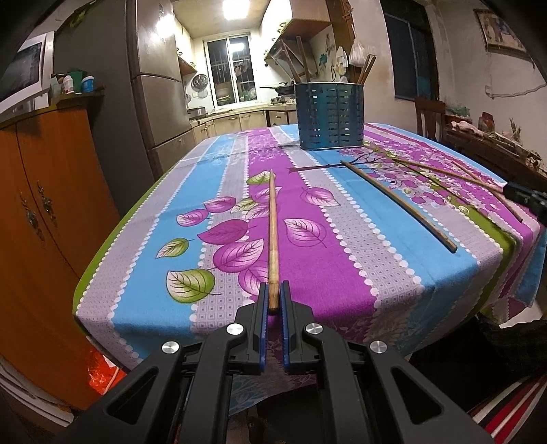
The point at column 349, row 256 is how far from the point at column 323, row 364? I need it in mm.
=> 106 mm
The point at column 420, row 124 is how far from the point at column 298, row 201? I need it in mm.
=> 2116 mm
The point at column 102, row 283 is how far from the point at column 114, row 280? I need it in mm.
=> 19 mm
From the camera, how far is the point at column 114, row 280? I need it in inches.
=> 6.2 in
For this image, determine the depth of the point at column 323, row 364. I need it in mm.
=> 59 mm
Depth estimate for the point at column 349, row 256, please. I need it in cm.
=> 15.3 cm
